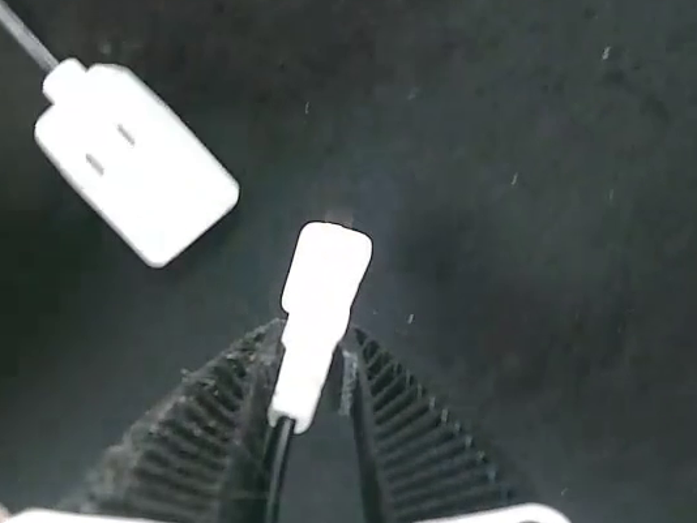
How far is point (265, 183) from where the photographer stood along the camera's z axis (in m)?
0.175

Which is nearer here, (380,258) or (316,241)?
(316,241)

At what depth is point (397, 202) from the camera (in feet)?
0.581

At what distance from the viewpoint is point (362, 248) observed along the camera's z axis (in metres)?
0.121

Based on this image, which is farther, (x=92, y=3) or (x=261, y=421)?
(x=92, y=3)

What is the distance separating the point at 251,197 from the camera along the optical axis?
0.576ft

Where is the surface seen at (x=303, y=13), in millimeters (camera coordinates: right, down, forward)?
(-12, -68, 163)

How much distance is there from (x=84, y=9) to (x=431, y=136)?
10.1 centimetres

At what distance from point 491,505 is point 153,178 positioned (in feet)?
0.381

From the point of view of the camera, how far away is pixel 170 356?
18.8 centimetres

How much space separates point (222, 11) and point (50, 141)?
57mm

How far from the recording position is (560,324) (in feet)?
0.621

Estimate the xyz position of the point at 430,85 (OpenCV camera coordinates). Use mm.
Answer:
(23, -50, 169)

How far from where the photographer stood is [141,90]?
0.525 ft

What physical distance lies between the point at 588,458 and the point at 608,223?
8.2 centimetres

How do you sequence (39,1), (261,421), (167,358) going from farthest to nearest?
(167,358)
(39,1)
(261,421)

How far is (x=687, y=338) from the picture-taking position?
193 millimetres
